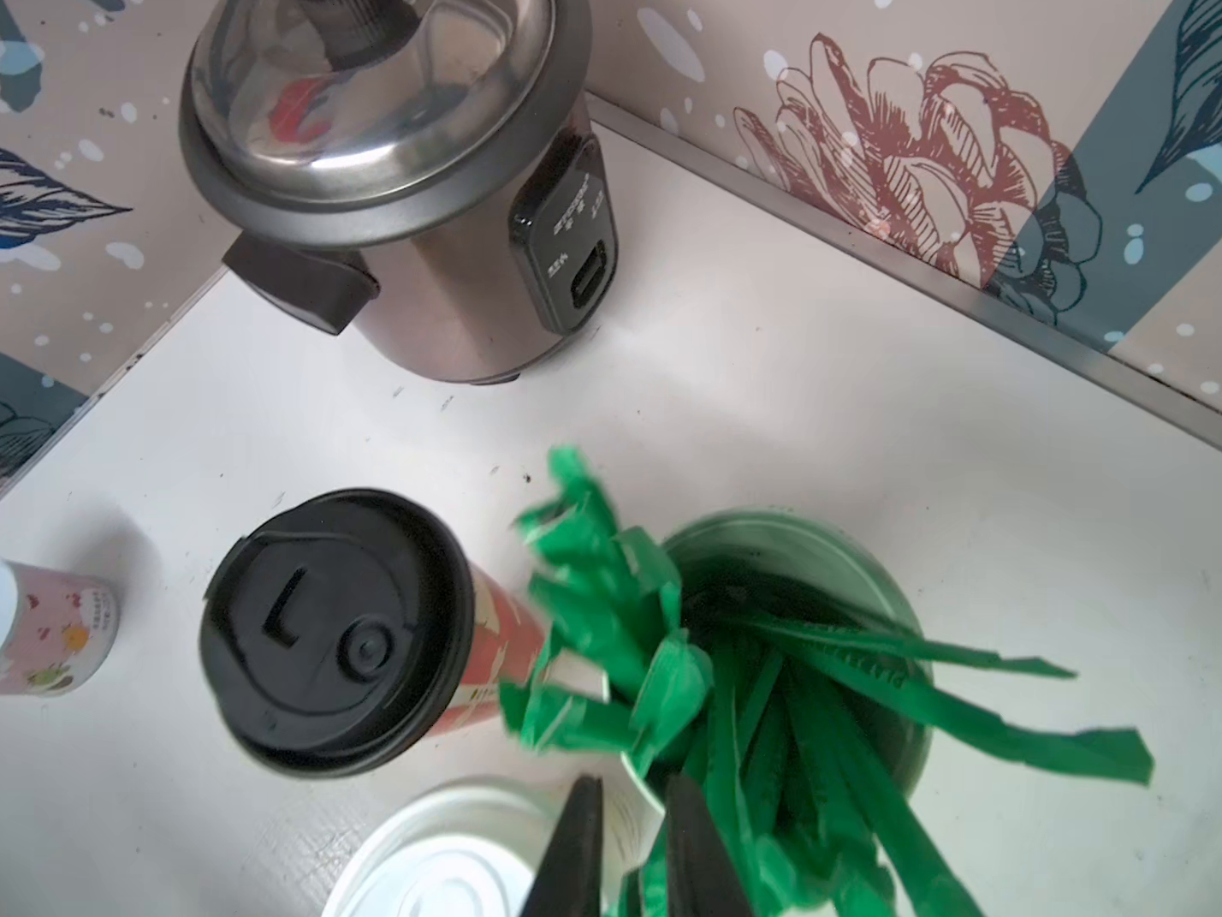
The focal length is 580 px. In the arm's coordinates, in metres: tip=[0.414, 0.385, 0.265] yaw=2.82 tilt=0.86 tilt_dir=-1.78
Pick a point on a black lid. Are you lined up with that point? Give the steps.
Black lid: pixel (337, 599)
Where the gripper would land if lowered straight down: (690, 755)
Error right in the picture ≈ -0.103 m
Error up in the picture ≈ 0.046 m
Picture right, in the arm's axes = (cos(yaw), sin(yaw)) = (cos(2.82), sin(2.82)) = (-0.949, 0.316)
Picture up, in the arm's axes = (-sin(yaw), cos(yaw)) = (-0.316, -0.949)
Move = error right * picture right + error up * picture up = -0.103 * (-0.949, 0.316) + 0.046 * (-0.316, -0.949) = (0.083, -0.076) m
Target = tip + move = (0.414, 0.385) + (0.083, -0.076) = (0.497, 0.309) m
Distance to move = sqrt(0.083^2 + (-0.076)^2) = 0.113 m
Lined up (within 0.02 m)? 0.113 >= 0.02, so no
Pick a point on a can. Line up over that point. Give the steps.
Can: pixel (6, 628)
Where the gripper would land if lowered straight down: (690, 755)
Error right in the picture ≈ -0.383 m
Error up in the picture ≈ 0.059 m
Picture right, in the arm's axes = (cos(yaw), sin(yaw)) = (cos(2.82), sin(2.82)) = (-0.949, 0.316)
Picture up, in the arm's axes = (-sin(yaw), cos(yaw)) = (-0.316, -0.949)
Move = error right * picture right + error up * picture up = -0.383 * (-0.949, 0.316) + 0.059 * (-0.316, -0.949) = (0.345, -0.177) m
Target = tip + move = (0.414, 0.385) + (0.345, -0.177) = (0.759, 0.208) m
Distance to move = sqrt(0.345^2 + (-0.177)^2) = 0.388 m
Already lined up (within 0.02 m)? 0.388 >= 0.02, so no
